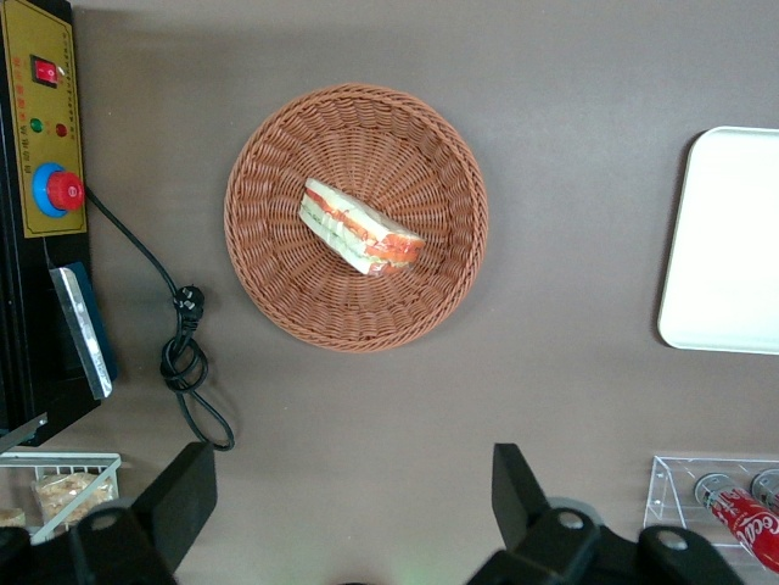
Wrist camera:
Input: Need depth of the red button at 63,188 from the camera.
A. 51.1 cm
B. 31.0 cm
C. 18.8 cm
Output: A
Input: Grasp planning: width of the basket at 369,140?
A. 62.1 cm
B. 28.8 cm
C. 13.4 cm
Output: B
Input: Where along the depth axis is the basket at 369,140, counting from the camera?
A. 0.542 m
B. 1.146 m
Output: A
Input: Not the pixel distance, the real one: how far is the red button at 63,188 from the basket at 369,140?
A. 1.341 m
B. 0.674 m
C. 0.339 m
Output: C
